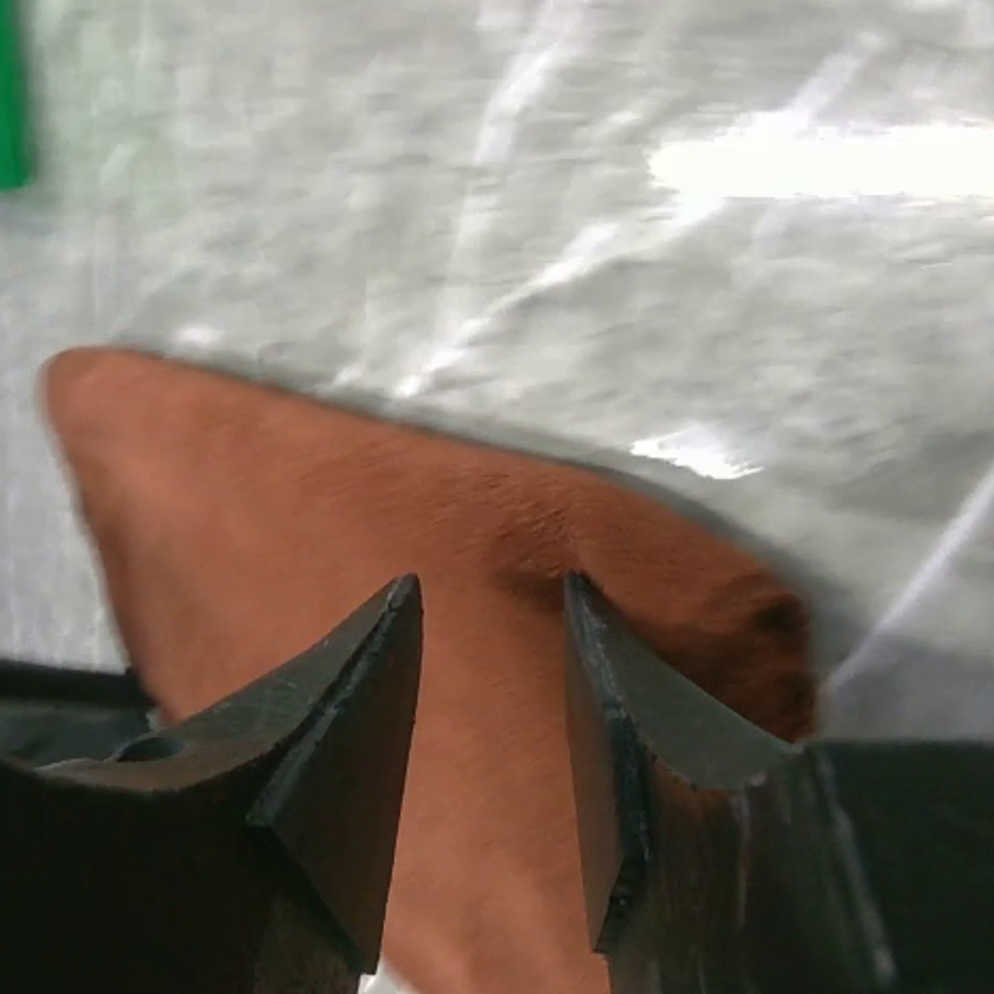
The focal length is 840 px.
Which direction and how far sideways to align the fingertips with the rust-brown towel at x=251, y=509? left by 7.2 cm
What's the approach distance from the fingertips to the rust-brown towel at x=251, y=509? 6.9 cm
